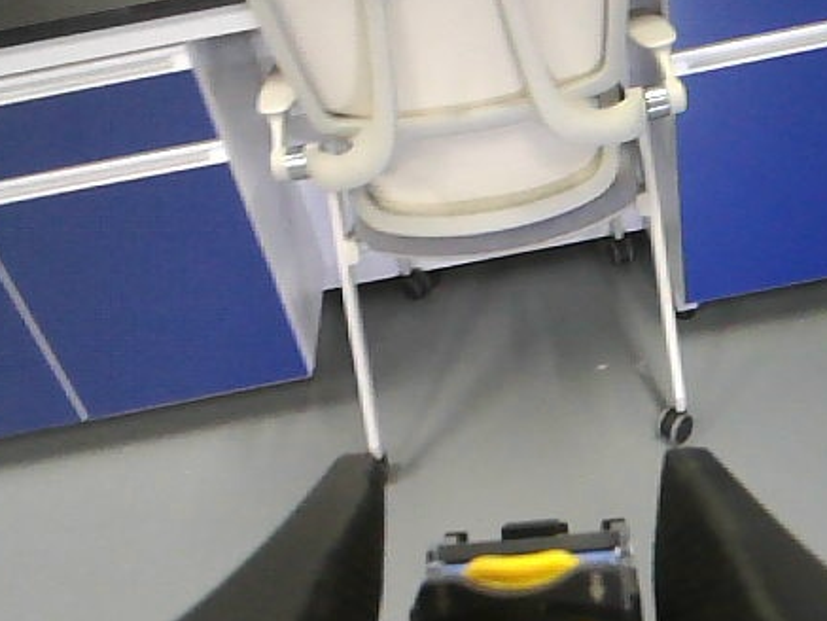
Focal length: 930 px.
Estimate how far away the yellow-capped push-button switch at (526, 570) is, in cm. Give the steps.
True span ≈ 1.3 cm
Opposite edges: (466, 575), (577, 566)
Span in pixels = √((577 − 466)² + (575 − 566)²) = 111 px
Depth = focal length × true span ÷ span in pixels = 930 × 1.3 ÷ 111 = 10.9 cm
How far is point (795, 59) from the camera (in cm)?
139.2
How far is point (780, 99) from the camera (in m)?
1.426
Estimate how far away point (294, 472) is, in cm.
155.6
